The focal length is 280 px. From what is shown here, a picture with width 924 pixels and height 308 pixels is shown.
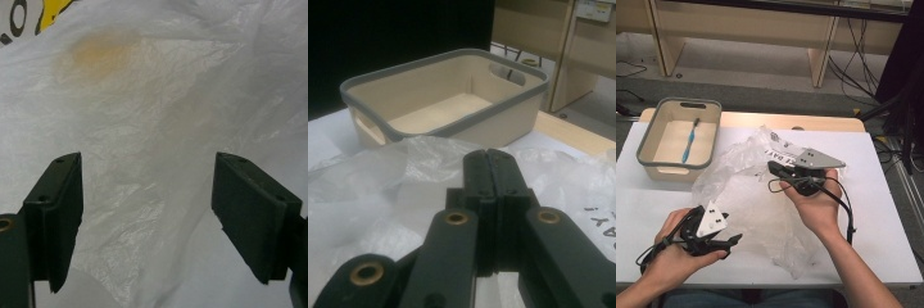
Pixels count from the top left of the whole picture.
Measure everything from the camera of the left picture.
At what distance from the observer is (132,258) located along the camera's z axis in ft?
0.61

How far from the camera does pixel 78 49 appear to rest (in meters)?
0.31

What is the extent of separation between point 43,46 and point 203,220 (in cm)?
26.3

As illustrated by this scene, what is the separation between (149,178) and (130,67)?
13.5 cm

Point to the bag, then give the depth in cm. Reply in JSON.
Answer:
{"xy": [142, 96], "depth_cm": 26.8}

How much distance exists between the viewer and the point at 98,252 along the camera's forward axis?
189 millimetres

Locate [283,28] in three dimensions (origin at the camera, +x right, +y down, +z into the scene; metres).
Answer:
(0.134, -0.131, 0.305)

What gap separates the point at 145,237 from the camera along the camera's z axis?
194 mm

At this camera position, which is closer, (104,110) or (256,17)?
(104,110)

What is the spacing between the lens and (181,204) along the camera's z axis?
0.677 feet

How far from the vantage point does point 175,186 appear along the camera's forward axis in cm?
21.4

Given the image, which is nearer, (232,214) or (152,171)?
(232,214)

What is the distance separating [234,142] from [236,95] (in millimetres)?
54

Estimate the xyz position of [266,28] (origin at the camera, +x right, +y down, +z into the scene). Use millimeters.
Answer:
(119, -134, 311)

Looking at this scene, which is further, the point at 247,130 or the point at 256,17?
the point at 256,17

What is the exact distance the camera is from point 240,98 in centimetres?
26.1

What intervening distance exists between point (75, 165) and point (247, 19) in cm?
30.4

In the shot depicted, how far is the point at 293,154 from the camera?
0.23m
